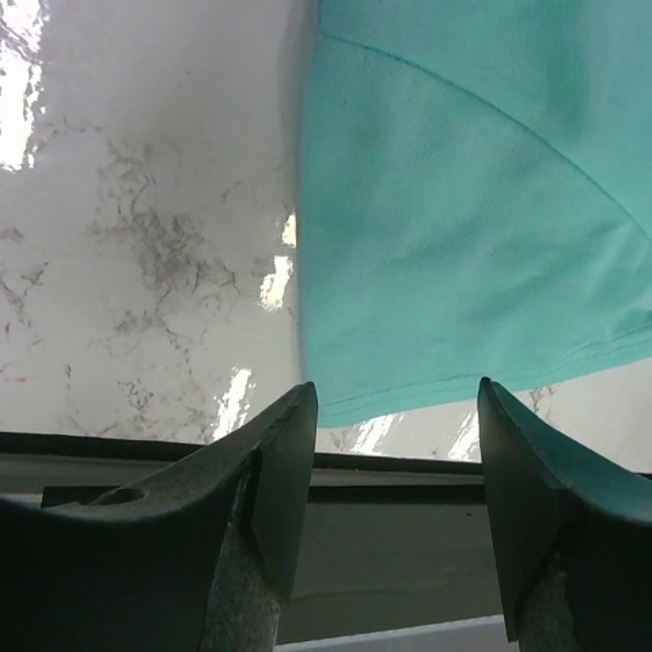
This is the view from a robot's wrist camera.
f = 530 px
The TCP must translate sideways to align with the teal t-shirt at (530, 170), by 5 cm to the right.
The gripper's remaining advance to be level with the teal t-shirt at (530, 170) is 7 cm.
